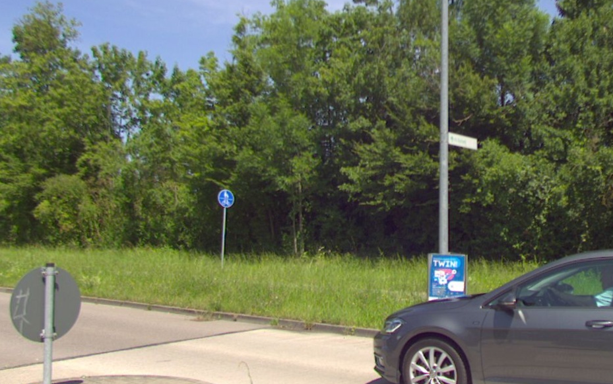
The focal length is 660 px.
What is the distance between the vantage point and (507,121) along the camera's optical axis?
2070 cm

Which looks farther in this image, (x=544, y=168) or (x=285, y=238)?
(x=285, y=238)

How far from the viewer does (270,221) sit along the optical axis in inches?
1144

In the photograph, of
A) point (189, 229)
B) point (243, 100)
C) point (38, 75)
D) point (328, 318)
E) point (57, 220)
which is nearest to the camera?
point (328, 318)

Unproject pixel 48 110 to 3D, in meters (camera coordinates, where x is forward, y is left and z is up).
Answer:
(42.11, 15.60, 4.78)

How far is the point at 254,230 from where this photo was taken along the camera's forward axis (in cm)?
2909

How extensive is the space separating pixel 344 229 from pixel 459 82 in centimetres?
926

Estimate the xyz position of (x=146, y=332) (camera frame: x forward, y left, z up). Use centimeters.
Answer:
(1191, 281, -243)

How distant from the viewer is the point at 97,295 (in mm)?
16412

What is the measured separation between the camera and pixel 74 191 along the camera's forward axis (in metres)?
36.7

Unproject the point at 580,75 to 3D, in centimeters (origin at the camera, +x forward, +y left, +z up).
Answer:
(2019, -866, 357)

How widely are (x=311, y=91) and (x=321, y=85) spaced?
1548 millimetres

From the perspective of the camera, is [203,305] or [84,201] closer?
[203,305]

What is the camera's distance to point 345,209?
92.2 feet

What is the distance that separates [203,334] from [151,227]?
937 inches

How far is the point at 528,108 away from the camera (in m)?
20.0

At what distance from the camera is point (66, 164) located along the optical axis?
4299 centimetres

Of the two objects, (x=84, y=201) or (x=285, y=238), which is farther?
(x=84, y=201)

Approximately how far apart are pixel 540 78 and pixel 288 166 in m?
10.2

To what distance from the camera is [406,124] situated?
71.6ft

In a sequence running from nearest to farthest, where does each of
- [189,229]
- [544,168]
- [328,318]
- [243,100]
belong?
[328,318]
[544,168]
[243,100]
[189,229]

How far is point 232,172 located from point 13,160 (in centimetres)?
2278

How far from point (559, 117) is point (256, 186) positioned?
1226cm
